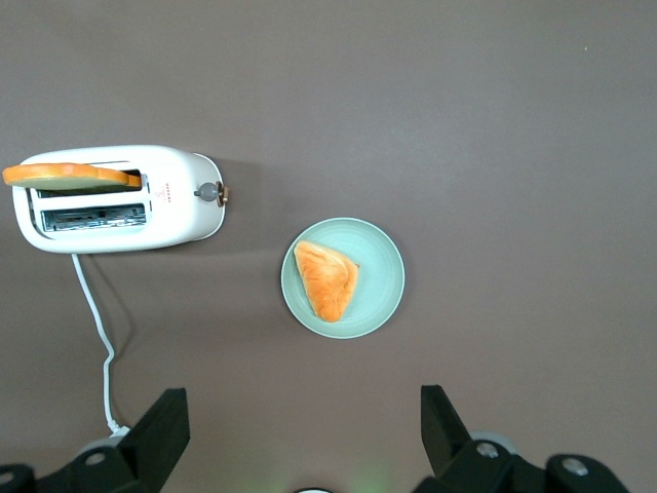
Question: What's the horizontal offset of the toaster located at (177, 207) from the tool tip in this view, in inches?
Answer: Left 7.3 in

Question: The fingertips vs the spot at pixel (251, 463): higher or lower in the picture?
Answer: Higher

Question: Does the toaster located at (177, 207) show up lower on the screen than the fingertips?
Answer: No

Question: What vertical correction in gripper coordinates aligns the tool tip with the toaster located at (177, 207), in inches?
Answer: Up 2.3 in

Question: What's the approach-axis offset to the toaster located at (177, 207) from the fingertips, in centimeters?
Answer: Approximately 34.1 cm

